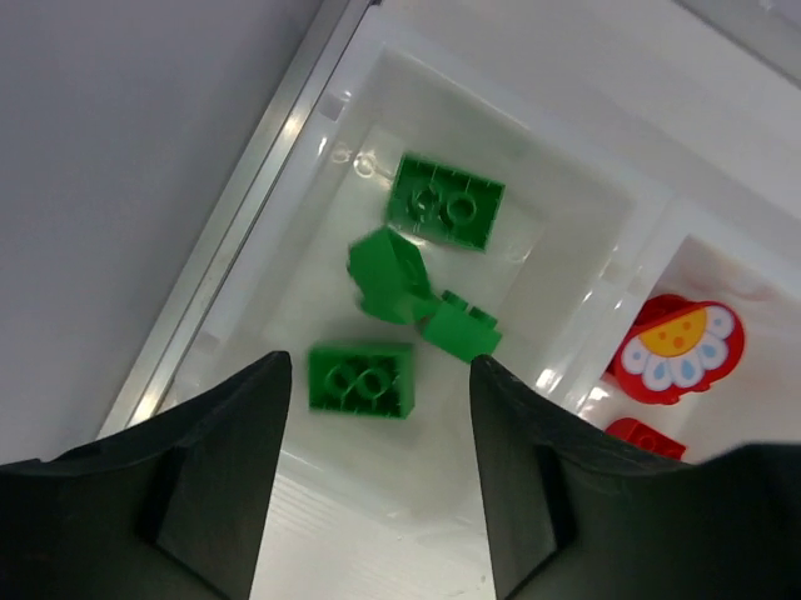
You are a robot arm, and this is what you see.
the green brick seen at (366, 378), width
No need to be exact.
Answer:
32 millimeters.
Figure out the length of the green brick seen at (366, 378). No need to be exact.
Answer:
48 millimeters.
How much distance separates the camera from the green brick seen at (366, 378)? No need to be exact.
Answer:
218 millimeters.
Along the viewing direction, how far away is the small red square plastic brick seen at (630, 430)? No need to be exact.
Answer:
244 millimeters.
